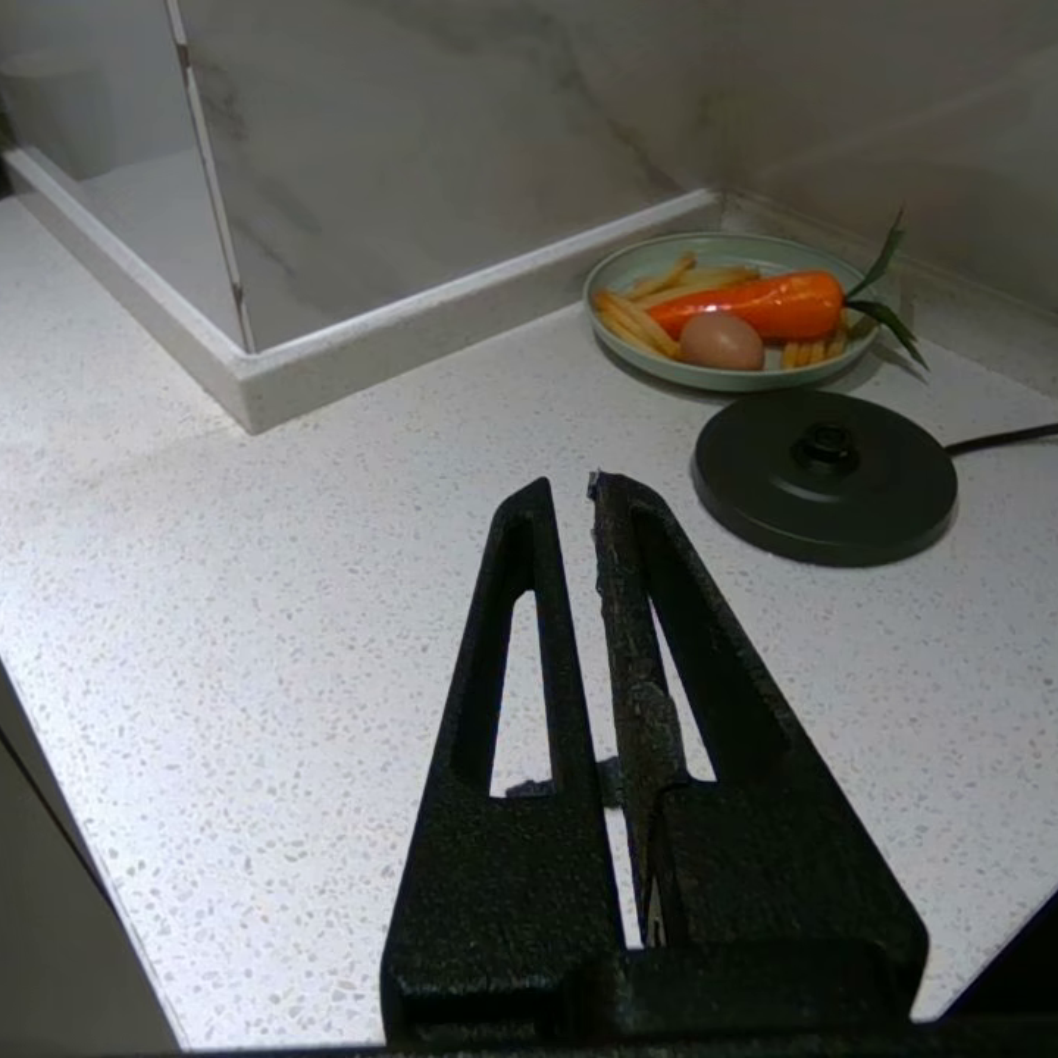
the dark lid breadth (metres): 0.137
farther one between the plate at pixel column 709, row 247 and the dark lid: plate
